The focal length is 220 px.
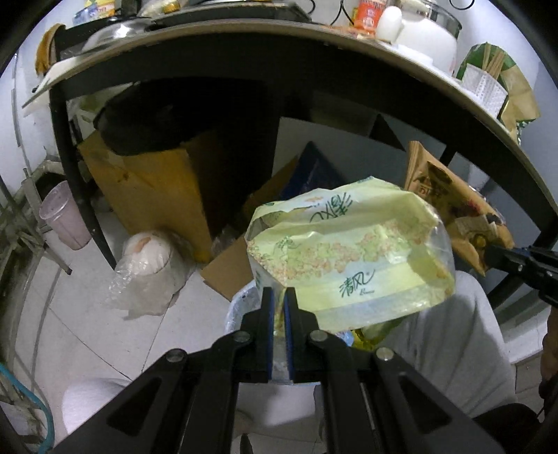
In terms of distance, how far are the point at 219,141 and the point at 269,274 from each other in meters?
0.464

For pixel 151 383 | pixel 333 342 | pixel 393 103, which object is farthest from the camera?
pixel 393 103

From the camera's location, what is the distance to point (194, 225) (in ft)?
1.922

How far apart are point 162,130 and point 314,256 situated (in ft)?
1.232

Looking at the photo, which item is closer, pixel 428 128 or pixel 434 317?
pixel 428 128

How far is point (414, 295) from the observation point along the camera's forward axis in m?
0.094

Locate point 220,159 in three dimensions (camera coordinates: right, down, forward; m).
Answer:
(-0.143, -0.204, 0.513)

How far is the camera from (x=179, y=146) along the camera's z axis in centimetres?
36.6

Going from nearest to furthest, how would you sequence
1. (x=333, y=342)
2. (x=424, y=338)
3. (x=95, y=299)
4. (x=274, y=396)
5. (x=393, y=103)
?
(x=333, y=342) < (x=393, y=103) < (x=424, y=338) < (x=274, y=396) < (x=95, y=299)

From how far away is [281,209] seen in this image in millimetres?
121

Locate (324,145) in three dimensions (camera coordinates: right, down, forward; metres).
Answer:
(0.126, -0.241, 0.509)

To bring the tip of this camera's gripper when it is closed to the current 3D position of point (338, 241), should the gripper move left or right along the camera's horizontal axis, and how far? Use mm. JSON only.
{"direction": "right", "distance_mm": 34}

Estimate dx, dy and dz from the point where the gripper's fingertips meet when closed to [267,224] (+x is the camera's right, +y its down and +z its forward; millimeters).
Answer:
(-4, -43, -6)

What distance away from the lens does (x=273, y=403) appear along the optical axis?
0.507m

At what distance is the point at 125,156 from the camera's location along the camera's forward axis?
37.5 centimetres

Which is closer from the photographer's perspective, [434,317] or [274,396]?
[434,317]

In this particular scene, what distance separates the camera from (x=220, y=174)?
0.546 m

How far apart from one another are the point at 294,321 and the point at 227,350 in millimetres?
32

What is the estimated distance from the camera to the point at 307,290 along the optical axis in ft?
0.355

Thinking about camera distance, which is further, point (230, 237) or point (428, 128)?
point (230, 237)

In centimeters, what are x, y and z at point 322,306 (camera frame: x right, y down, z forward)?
(2.4, 3.5, 10.5)

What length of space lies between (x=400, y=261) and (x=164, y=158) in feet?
1.452

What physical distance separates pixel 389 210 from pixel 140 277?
1.950 feet

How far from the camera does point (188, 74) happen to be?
6.55 inches

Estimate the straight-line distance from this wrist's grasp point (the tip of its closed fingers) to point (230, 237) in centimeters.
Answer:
57.0

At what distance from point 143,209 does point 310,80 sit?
1.981 feet

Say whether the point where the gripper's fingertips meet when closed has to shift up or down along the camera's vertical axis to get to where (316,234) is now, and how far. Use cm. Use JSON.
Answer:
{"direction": "up", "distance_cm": 3.7}
